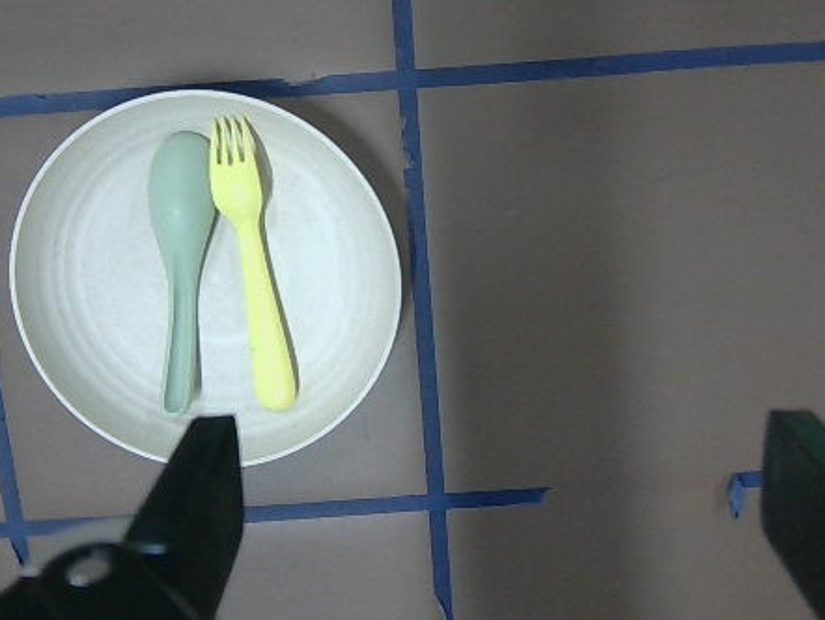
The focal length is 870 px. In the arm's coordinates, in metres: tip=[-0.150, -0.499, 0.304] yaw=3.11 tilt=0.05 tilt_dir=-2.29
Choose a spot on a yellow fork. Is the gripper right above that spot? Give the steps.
Yellow fork: at (237, 191)
Spot straight below the gripper: (453, 199)
Offset right in the image ~ -0.107 m
Offset up in the image ~ 0.010 m
Image right, in the arm's axes = (cos(yaw), sin(yaw)) = (cos(3.11), sin(3.11)) = (-1.000, 0.032)
Image up, in the arm's axes = (-sin(yaw), cos(yaw)) = (-0.032, -1.000)
Move = offset right * image right + offset up * image up = -0.107 * (-1.000, 0.032) + 0.010 * (-0.032, -1.000) = (0.107, -0.013) m
Goal = tip + move = (-0.150, -0.499) + (0.107, -0.013) = (-0.043, -0.512) m
Distance to move = sqrt(0.107**2 + (-0.013)**2) = 0.108 m
Lined up (within 0.02 m)? 0.108 >= 0.02, so no
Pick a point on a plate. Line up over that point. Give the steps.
Plate: at (88, 271)
Spot straight below the gripper: (453, 199)
Offset right in the image ~ -0.193 m
Offset up in the image ~ -0.034 m
Image right, in the arm's axes = (cos(yaw), sin(yaw)) = (cos(3.11), sin(3.11)) = (-1.000, 0.032)
Image up, in the arm's axes = (-sin(yaw), cos(yaw)) = (-0.032, -1.000)
Move = offset right * image right + offset up * image up = -0.193 * (-1.000, 0.032) + (-0.034) * (-0.032, -1.000) = (0.194, 0.028) m
Goal = tip + move = (-0.150, -0.499) + (0.194, 0.028) = (0.044, -0.471) m
Distance to move = sqrt(0.194**2 + 0.028**2) = 0.196 m
Lined up to begin with (within 0.02 m)? 0.196 >= 0.02, so no
